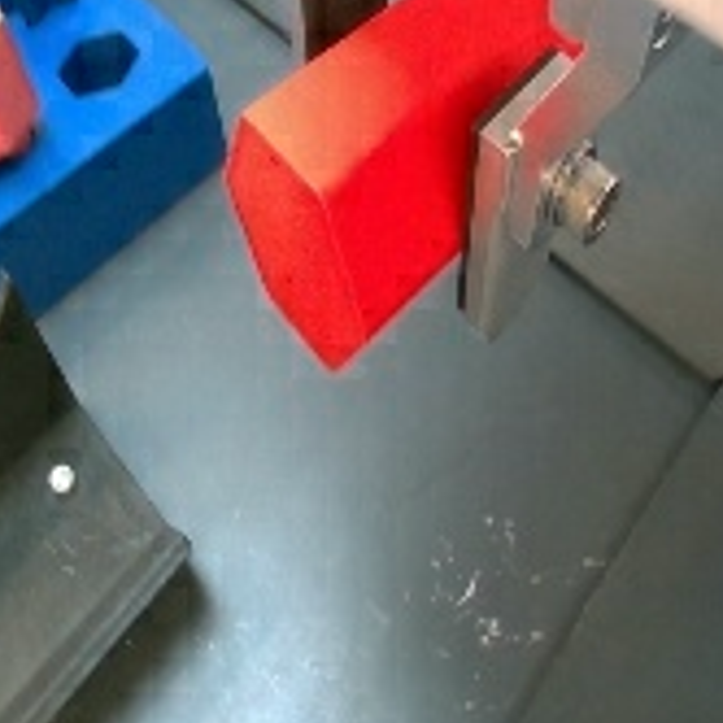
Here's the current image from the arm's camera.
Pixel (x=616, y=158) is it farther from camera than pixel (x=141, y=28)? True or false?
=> false
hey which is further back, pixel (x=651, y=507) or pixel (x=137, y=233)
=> pixel (x=137, y=233)
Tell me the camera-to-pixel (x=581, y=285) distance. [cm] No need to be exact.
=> 34 centimetres
